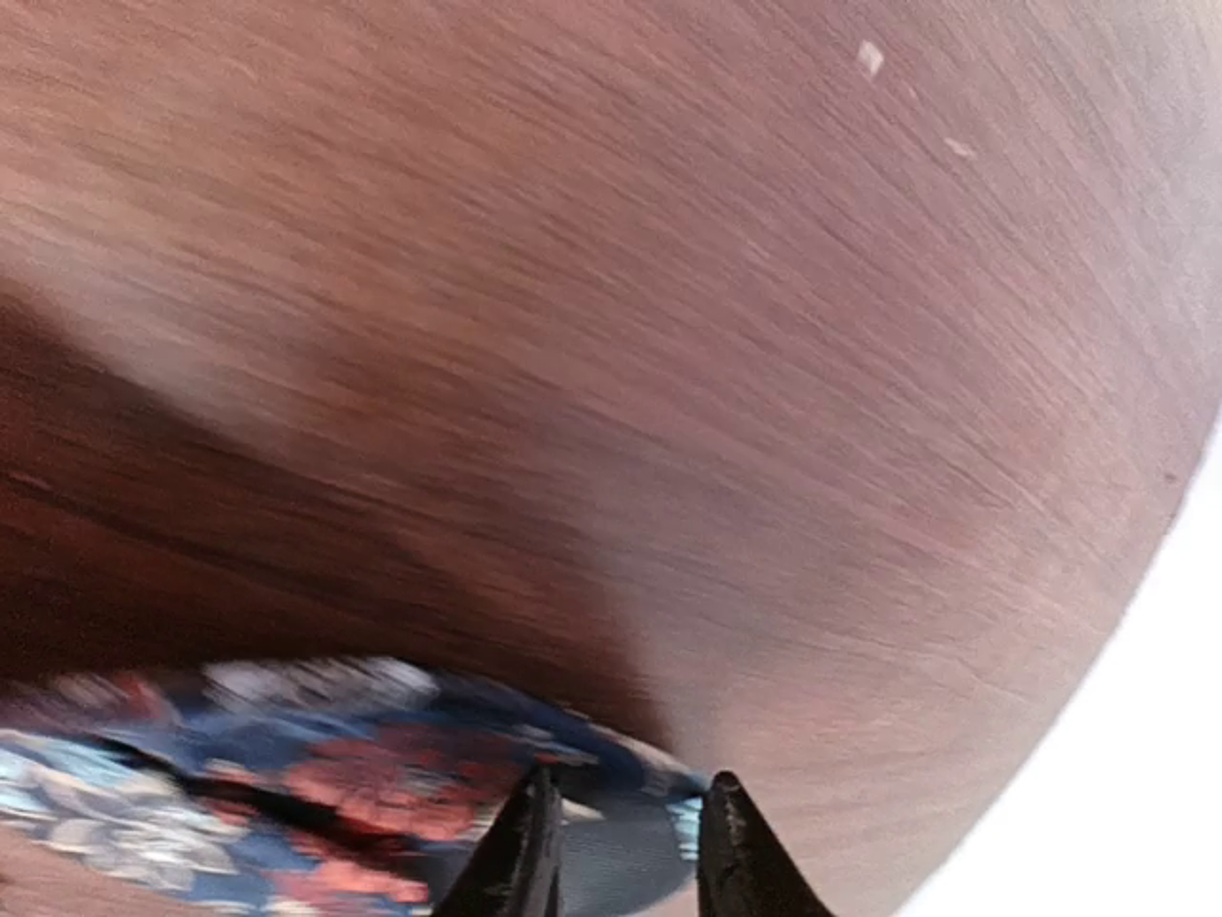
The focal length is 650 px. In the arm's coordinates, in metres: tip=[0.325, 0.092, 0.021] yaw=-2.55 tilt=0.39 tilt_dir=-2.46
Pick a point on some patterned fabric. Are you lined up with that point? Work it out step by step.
Patterned fabric: at (329, 784)
Going straight down, the gripper lands at: (622, 785)
Gap right in the picture: about -0.043 m
Gap up in the picture: about 0.015 m
Picture right, in the arm's axes = (cos(yaw), sin(yaw)) = (cos(-2.55), sin(-2.55)) = (-0.830, -0.558)
Picture up, in the arm's axes = (-sin(yaw), cos(yaw)) = (0.558, -0.830)
Move = gap right * picture right + gap up * picture up = -0.043 * (-0.830, -0.558) + 0.015 * (0.558, -0.830) = (0.044, 0.012) m
New position = tip + move = (0.325, 0.092) + (0.044, 0.012) = (0.369, 0.104) m
Length of the move = sqrt(0.044^2 + 0.012^2) = 0.046 m
Lined up (within 0.02 m)? 0.046 >= 0.02, so no
